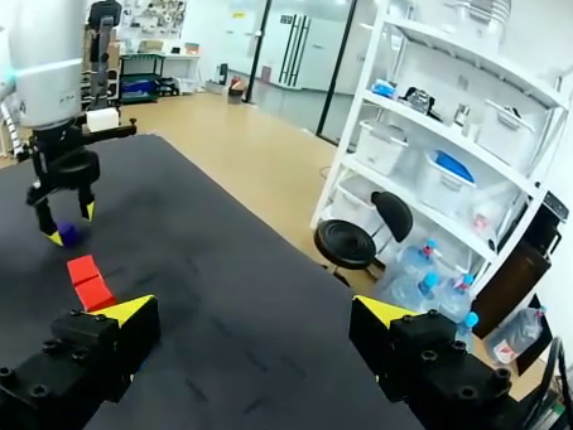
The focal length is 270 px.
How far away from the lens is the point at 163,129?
8.481 feet

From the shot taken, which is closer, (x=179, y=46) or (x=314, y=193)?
(x=314, y=193)

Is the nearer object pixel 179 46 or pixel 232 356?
pixel 232 356

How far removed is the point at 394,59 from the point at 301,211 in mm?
1296

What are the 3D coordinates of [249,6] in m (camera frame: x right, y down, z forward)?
(-0.539, -3.459, 3.407)

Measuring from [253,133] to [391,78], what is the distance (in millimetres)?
1895

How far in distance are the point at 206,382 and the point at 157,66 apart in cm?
470.4

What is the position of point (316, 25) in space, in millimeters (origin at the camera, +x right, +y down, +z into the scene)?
(452, -2512, 2894)

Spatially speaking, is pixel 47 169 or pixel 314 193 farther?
pixel 314 193

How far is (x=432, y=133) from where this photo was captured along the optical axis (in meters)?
1.50

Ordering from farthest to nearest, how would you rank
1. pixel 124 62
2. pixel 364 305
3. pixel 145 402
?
1. pixel 124 62
2. pixel 145 402
3. pixel 364 305

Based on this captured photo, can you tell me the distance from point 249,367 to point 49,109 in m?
0.41

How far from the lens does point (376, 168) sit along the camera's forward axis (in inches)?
56.44

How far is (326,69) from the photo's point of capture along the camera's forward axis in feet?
10.11

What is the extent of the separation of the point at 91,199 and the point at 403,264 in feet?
4.07

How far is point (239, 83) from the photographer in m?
3.76

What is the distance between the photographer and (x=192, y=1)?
3213 millimetres

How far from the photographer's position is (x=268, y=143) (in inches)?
114.12

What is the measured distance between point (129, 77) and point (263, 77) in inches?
83.25

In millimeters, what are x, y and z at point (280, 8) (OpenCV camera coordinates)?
(-12, -3074, 3095)

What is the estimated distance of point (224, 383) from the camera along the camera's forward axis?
263 mm

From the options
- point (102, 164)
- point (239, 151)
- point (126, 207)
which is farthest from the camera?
point (239, 151)

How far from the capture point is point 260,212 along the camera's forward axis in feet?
6.06
